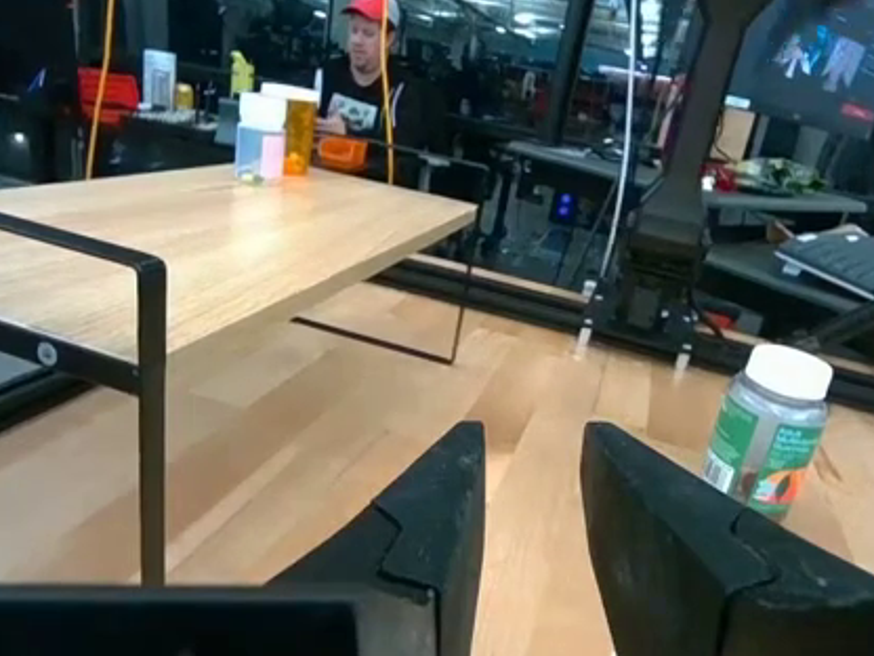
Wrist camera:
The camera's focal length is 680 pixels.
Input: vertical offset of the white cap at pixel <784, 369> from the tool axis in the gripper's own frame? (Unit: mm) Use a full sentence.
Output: The gripper's vertical error to the white cap at pixel <784, 369>, expressed in its own frame, is 117 mm down.
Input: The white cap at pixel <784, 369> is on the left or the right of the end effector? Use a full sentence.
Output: Horizontally, the white cap at pixel <784, 369> is offset from the gripper to the right.
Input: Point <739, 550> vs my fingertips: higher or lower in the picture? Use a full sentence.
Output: Point <739, 550> is lower in the picture.
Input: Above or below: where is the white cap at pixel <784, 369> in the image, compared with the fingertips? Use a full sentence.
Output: In the image, the white cap at pixel <784, 369> is above the fingertips.
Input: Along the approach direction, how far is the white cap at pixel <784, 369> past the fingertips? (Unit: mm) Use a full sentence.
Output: Depth-wise, along the approach, the white cap at pixel <784, 369> lies in front of the fingers by 326 mm.
